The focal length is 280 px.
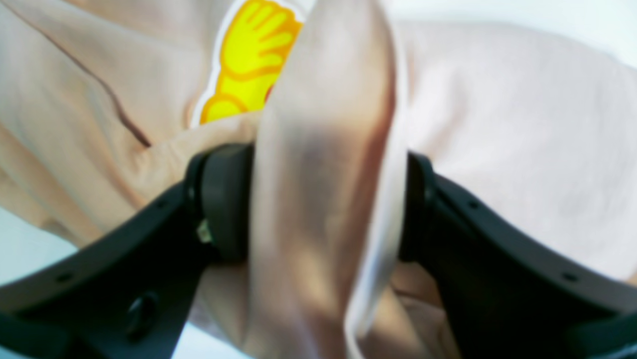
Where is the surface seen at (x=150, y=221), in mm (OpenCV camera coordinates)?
(-42, 11, 69)

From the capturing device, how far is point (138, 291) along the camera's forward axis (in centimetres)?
6.3

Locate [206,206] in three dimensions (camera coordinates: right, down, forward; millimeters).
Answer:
(-32, 8, 78)

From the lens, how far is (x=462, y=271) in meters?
0.07

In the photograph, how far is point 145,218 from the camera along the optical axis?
0.07 meters

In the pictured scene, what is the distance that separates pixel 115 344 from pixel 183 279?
0.02 m

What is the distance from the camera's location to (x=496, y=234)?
0.06 meters

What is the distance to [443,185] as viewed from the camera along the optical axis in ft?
0.26

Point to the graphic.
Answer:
(247, 59)

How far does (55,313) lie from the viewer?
0.05 meters

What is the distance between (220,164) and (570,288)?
0.272 feet

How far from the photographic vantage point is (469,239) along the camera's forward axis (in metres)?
0.07

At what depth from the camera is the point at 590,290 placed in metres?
0.05

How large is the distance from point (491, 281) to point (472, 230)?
12mm

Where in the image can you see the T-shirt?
[323, 148]
